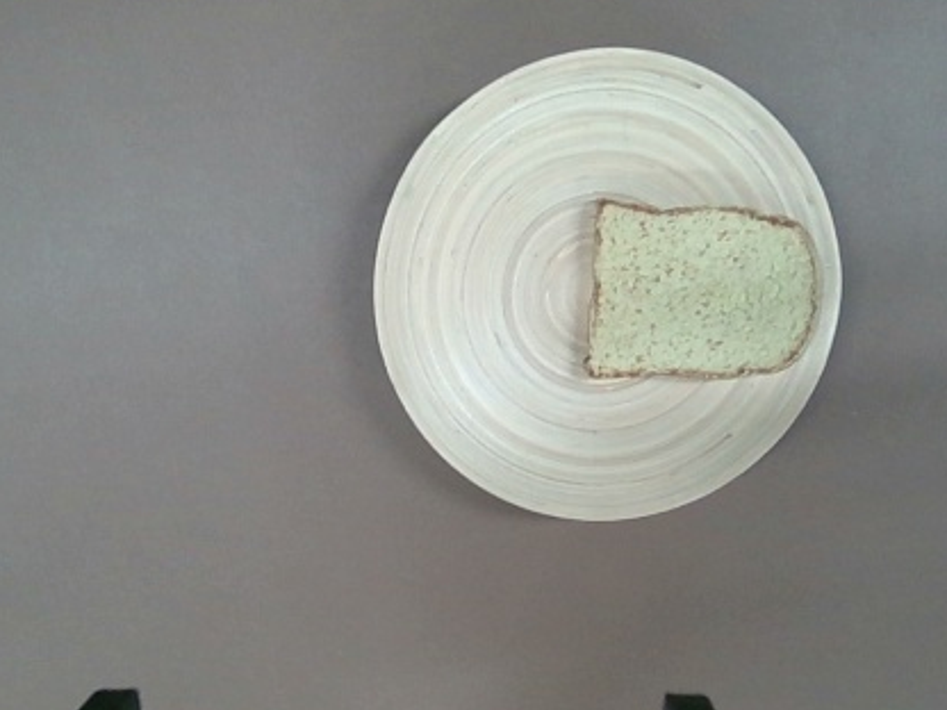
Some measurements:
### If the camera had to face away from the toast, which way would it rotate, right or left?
Left.

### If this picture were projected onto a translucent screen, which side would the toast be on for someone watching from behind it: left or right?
Left.

